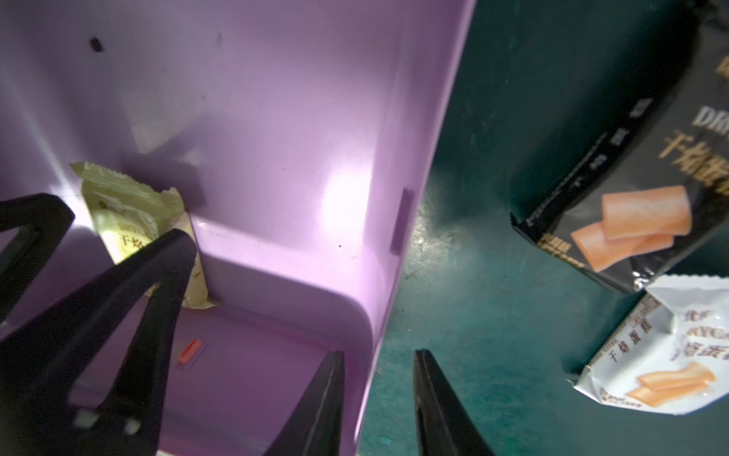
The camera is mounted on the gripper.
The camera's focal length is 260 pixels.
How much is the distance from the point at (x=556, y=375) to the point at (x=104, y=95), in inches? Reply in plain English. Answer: The vector from the point at (x=556, y=375) to the point at (x=104, y=95) has a length of 10.5 inches.
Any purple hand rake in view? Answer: no
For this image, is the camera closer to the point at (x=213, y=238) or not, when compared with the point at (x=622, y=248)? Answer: no
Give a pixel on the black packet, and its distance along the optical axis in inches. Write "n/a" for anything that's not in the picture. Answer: (x=631, y=189), 3.1 inches
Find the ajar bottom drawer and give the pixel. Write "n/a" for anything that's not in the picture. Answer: n/a
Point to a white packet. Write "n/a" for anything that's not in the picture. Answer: (x=670, y=347)
